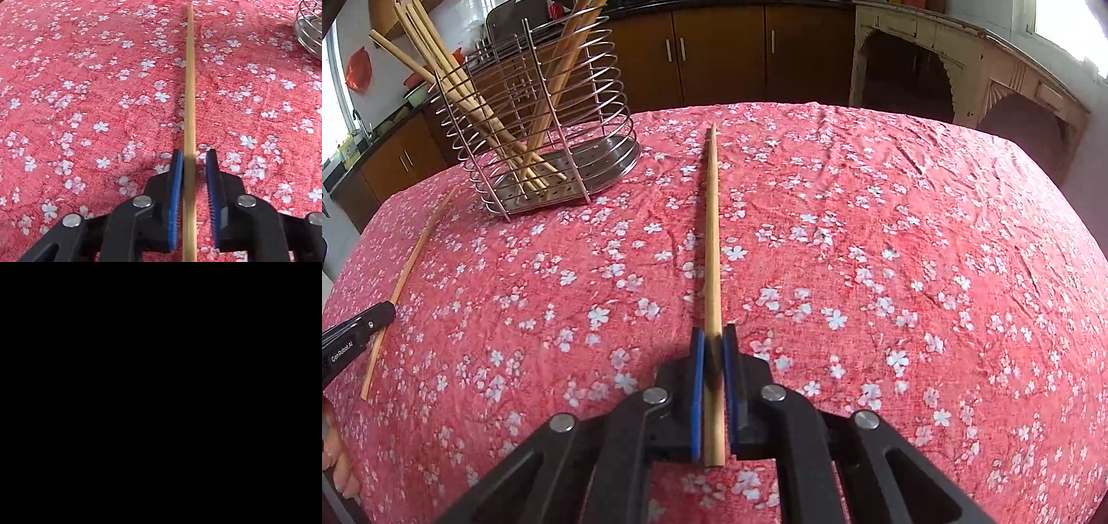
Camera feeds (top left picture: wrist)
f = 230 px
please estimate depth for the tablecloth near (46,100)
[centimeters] Approximately 16.7 cm.
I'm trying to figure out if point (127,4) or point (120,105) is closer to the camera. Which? Point (120,105) is closest.
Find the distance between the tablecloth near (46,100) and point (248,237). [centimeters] It's about 16.6 cm.
